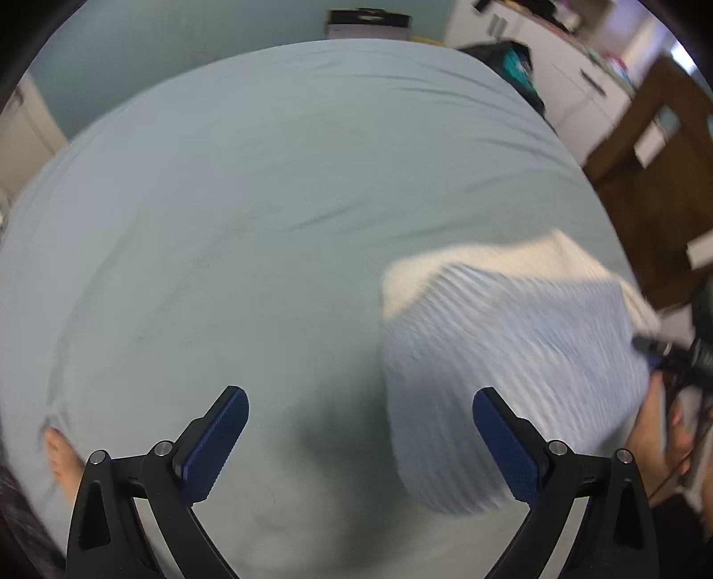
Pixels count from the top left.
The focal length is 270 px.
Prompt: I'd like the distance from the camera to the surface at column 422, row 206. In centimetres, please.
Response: From the lens, the surface at column 422, row 206 is about 40.7 cm away.

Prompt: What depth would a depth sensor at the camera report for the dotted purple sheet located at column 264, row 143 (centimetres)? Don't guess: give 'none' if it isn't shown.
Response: none

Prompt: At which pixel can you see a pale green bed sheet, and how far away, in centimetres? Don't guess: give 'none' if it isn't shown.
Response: column 266, row 200, 38.6 cm

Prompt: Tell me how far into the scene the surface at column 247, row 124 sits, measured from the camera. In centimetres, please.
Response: Judging by eye, the surface at column 247, row 124 is 43.8 cm from the camera.

